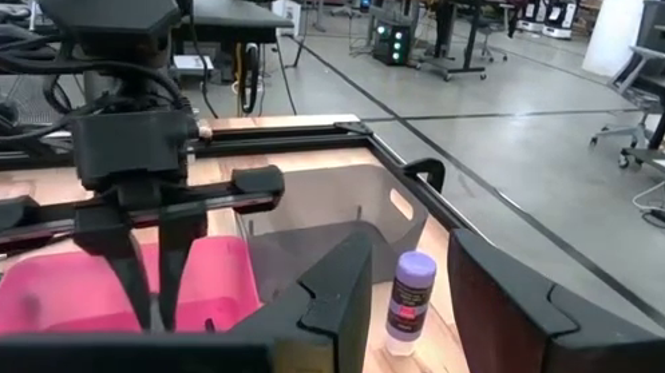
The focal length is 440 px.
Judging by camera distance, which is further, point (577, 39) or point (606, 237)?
point (577, 39)

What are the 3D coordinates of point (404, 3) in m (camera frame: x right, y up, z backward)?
(0.921, 2.327, -5.376)

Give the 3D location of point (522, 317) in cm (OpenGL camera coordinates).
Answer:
(2.8, -1.9, -6.2)

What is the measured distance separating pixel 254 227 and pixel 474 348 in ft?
1.577

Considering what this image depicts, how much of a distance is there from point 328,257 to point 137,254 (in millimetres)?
234

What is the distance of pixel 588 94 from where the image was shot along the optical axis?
4833 mm

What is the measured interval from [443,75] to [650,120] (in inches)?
86.12

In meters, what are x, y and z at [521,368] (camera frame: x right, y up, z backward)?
(0.028, -0.027, -0.064)

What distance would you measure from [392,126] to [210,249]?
3.075 metres

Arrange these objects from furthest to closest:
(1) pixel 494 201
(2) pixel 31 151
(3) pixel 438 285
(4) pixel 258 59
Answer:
(1) pixel 494 201, (4) pixel 258 59, (2) pixel 31 151, (3) pixel 438 285

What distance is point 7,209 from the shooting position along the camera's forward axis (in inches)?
10.31

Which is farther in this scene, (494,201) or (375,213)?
(494,201)

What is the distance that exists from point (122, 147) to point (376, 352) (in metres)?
0.279

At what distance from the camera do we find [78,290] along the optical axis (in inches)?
15.87

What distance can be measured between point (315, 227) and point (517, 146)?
3094 millimetres

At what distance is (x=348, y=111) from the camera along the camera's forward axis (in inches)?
141.93

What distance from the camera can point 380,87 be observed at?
169.51 inches

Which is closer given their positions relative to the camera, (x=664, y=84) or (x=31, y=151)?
(x=31, y=151)

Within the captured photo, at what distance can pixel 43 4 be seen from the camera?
0.752 ft

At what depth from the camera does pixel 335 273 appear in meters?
0.080

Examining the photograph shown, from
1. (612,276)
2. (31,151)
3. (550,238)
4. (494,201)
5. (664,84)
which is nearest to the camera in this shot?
(31,151)

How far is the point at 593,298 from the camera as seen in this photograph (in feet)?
5.917

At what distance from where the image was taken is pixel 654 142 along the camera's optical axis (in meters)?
3.083
